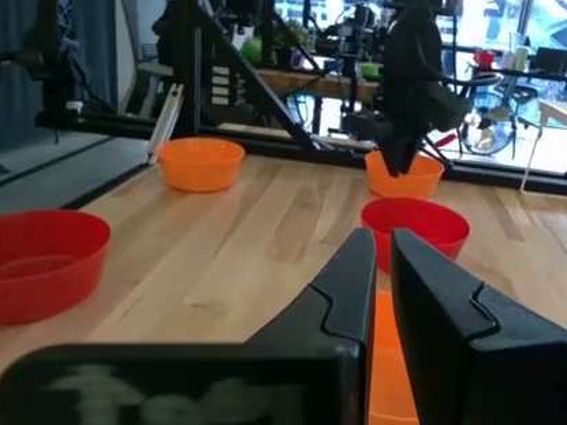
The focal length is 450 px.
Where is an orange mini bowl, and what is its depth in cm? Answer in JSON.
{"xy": [416, 185], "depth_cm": 64.8}
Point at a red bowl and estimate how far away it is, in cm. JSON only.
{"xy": [18, 265], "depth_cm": 39.1}
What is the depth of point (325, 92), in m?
1.765
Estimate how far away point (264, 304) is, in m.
0.388
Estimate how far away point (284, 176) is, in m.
0.698
